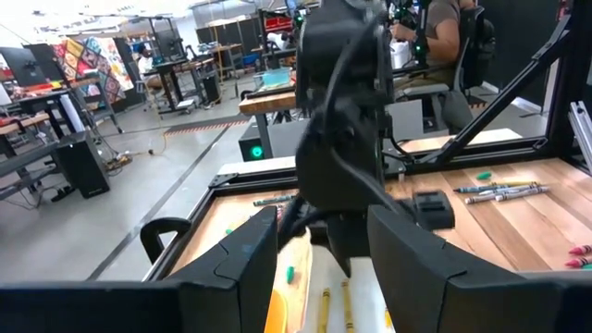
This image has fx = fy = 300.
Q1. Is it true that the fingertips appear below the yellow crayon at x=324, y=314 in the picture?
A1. no

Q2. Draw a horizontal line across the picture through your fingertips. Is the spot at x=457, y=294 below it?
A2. yes

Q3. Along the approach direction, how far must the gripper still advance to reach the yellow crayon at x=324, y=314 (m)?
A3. 0.185 metres

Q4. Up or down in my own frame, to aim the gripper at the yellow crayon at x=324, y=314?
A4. down

